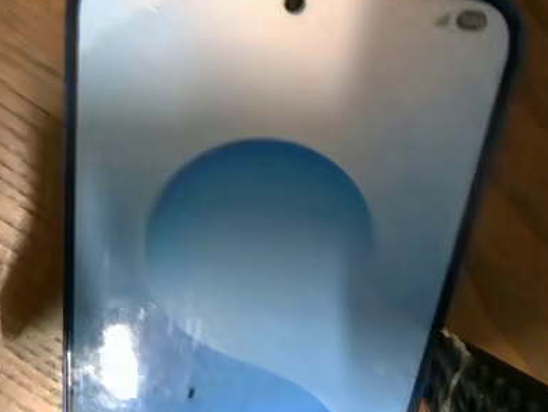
Current distance from fingertips to the phone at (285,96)? Answer in cm. Return JSON.
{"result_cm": 5.6}
